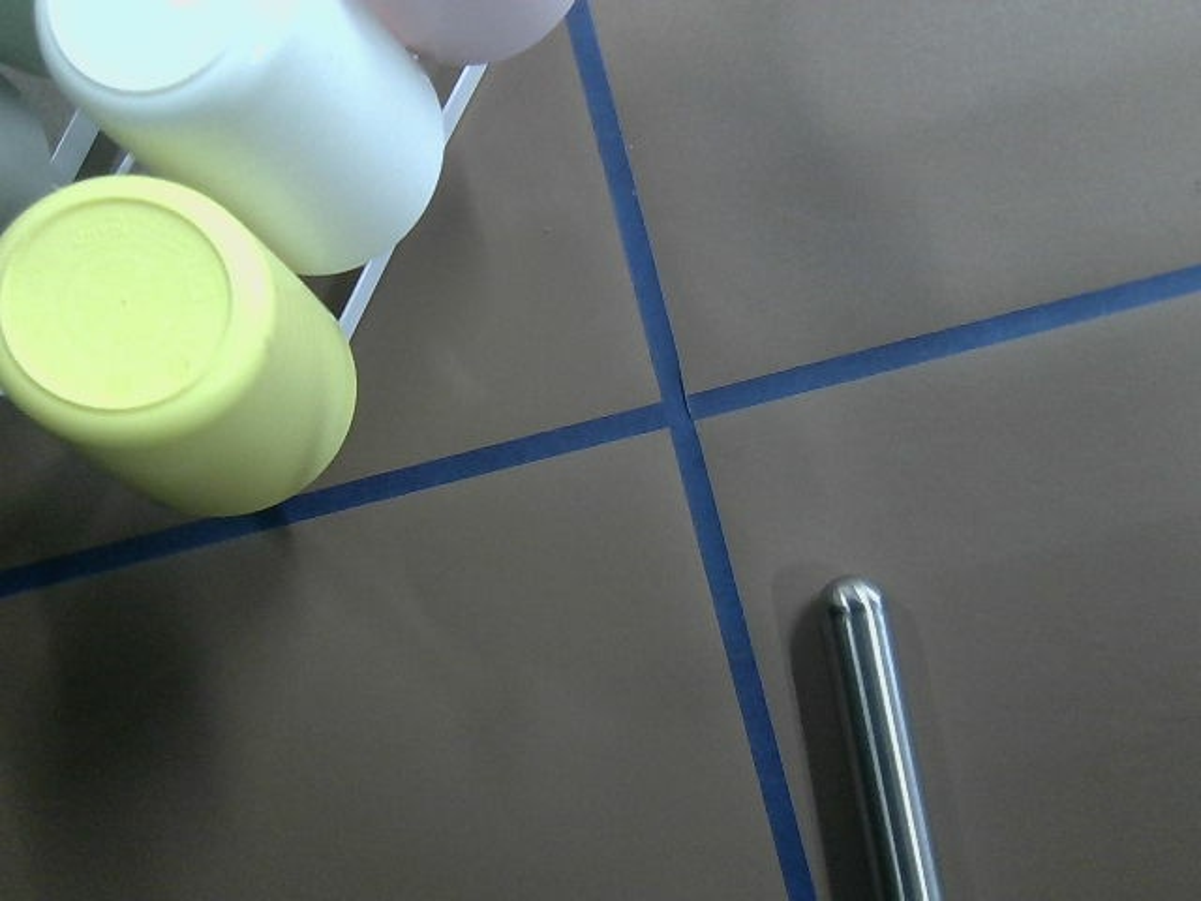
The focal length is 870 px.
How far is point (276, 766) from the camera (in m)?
0.327
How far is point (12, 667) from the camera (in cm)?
33.3
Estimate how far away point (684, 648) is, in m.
0.322
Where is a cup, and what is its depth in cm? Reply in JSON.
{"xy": [164, 346], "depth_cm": 17.4}
